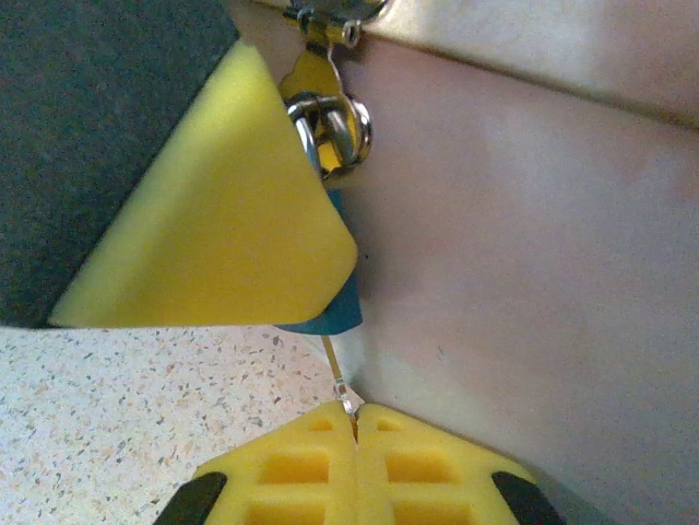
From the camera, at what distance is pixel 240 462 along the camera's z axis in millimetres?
68

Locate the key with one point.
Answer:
(339,377)

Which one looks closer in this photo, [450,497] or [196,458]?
[450,497]

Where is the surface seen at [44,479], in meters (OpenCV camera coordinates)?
(-0.130, 0.090, 0.179)

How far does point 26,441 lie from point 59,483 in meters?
0.030

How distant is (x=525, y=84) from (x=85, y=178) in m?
0.050

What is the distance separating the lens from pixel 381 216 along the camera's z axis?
7.5cm

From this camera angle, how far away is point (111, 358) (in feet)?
0.693

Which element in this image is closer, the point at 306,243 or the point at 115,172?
the point at 115,172

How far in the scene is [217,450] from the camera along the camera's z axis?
17.7 cm

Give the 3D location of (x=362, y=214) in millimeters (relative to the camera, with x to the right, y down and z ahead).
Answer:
(2, -10, 79)

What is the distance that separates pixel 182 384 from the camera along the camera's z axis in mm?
197

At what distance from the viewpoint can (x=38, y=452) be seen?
0.186 metres

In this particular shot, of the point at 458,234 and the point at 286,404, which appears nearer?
the point at 458,234

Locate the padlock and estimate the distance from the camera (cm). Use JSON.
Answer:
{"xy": [336, 314], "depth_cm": 7.5}

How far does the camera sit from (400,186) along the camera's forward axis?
0.230 ft

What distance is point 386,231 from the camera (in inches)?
2.97

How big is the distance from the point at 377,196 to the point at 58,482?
0.193 meters

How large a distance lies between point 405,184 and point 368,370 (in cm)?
4.2
